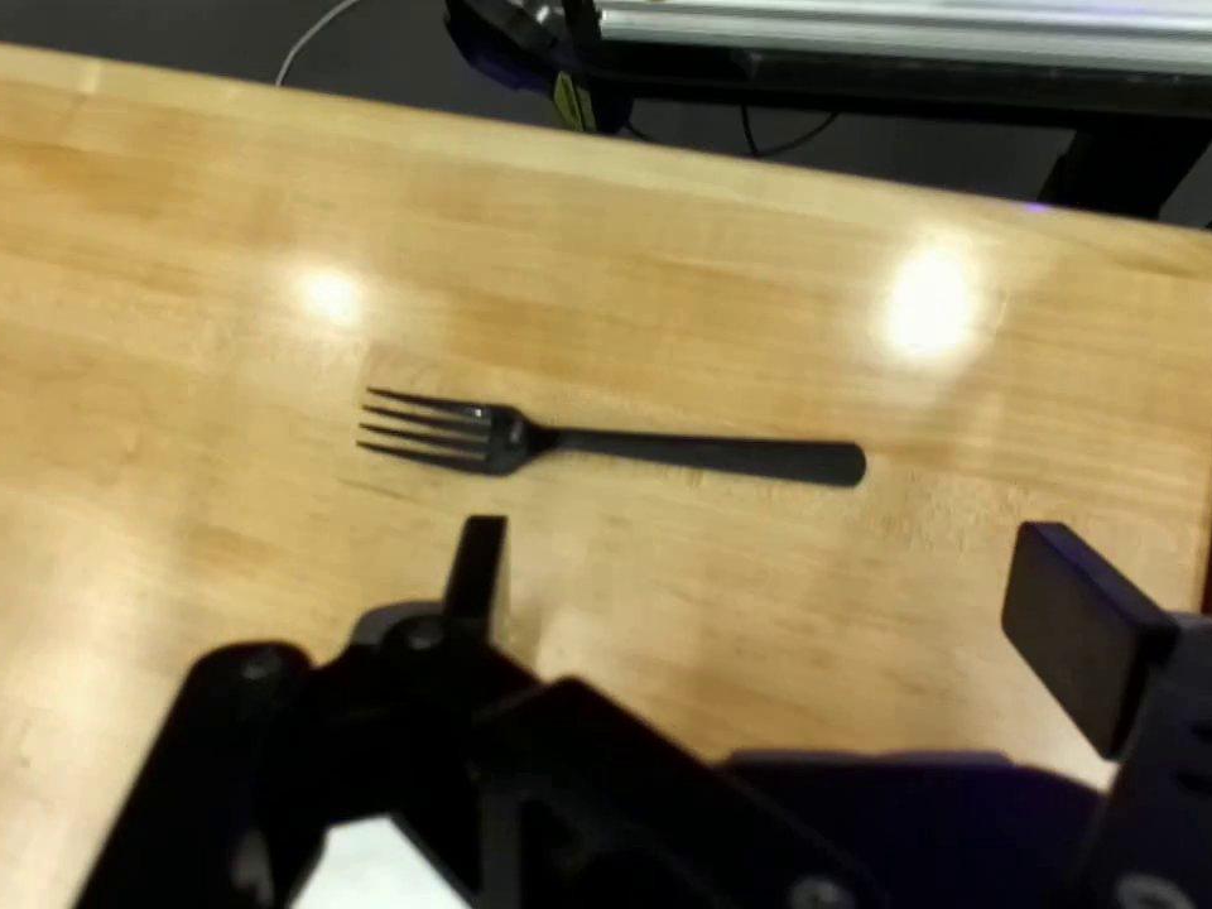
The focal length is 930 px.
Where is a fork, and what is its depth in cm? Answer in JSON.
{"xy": [487, 439], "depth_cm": 30.7}
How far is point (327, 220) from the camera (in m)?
0.35
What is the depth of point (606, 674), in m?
0.28
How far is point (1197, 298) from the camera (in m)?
0.28
